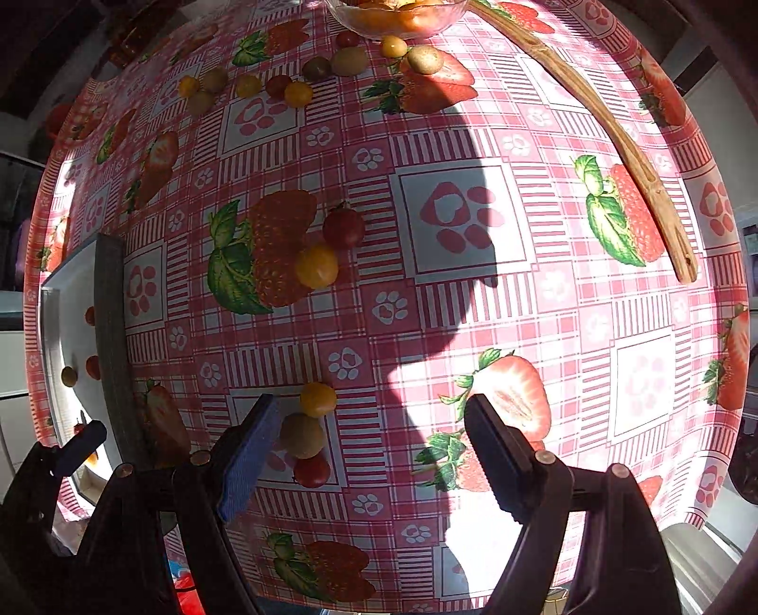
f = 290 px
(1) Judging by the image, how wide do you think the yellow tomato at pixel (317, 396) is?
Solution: approximately 0.8 in
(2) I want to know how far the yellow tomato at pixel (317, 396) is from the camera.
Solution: approximately 5.9 in
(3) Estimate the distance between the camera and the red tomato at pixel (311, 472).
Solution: approximately 5.9 in
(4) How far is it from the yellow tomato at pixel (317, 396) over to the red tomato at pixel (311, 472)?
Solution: approximately 1.9 in
